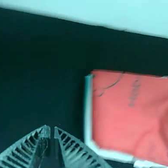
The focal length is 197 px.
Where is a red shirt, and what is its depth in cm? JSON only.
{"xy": [145, 108], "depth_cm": 33.5}
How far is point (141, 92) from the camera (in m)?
0.345
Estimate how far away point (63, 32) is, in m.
0.435
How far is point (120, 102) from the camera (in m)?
0.333
